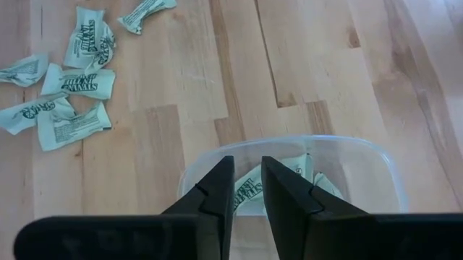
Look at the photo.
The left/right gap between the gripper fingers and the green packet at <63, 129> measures 0.156 metres left.
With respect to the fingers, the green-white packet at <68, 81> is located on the left.
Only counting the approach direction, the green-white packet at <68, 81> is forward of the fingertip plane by 0.118 metres.
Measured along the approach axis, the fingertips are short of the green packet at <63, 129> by 0.094 metres.
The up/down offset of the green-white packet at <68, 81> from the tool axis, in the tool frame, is 0.021 metres up.
